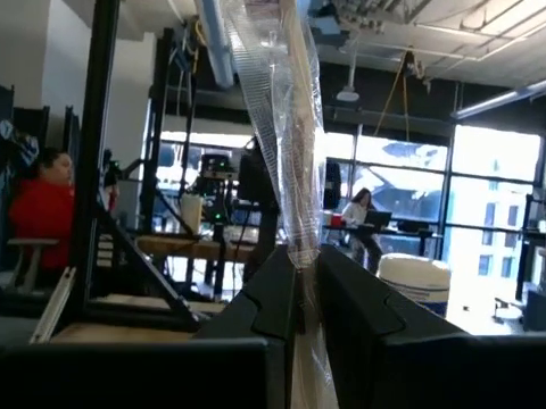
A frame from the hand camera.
Camera-to-surface at 407,51 range?
A: 20 ft B: 14 ft
B
Now determine: the surface at 82,217 or the surface at 81,57, which is farther from the camera?
A: the surface at 81,57 B: the surface at 82,217
A
Which is closer: the surface at 13,302, the surface at 19,268?
A: the surface at 13,302 B: the surface at 19,268
A
Okay, the surface at 469,265 versus the surface at 311,248: which one's closer to the camera?
A: the surface at 469,265 B: the surface at 311,248
B
